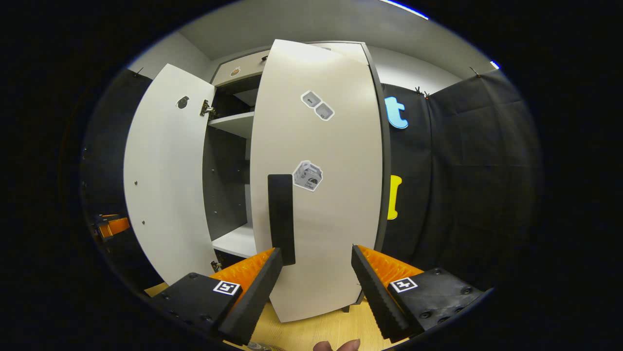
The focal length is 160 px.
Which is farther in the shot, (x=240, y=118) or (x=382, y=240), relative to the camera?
(x=240, y=118)

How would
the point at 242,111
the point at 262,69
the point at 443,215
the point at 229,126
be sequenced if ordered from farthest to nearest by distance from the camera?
the point at 443,215 > the point at 242,111 > the point at 229,126 > the point at 262,69

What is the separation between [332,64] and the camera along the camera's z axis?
0.290 metres

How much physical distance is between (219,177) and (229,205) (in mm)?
136

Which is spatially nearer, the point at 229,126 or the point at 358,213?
the point at 358,213

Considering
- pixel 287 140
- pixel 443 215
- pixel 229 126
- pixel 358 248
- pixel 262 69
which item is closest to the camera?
pixel 358 248

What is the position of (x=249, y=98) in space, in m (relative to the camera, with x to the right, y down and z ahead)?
(-0.260, -0.381, 0.530)

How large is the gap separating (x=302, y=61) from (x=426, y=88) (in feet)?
4.438

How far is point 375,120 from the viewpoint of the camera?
11.66 inches

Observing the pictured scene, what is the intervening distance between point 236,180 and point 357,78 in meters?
0.593

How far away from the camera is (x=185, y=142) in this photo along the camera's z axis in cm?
29.5

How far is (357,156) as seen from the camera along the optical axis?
0.294 m

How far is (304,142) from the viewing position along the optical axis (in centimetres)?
28.5

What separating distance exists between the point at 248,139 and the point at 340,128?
524 millimetres

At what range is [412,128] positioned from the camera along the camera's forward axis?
2.832 feet

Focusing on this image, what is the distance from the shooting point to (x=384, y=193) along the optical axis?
0.990ft

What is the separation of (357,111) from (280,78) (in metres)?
0.193

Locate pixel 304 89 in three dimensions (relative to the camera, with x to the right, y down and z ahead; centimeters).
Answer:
(-1.6, -21.8, 28.4)

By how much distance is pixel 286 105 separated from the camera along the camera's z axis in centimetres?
28.1

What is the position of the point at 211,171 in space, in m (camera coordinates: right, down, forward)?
(-0.327, -0.027, 0.429)

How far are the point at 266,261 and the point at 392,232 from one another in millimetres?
1014

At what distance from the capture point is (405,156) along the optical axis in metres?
0.869

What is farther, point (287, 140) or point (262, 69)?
point (262, 69)
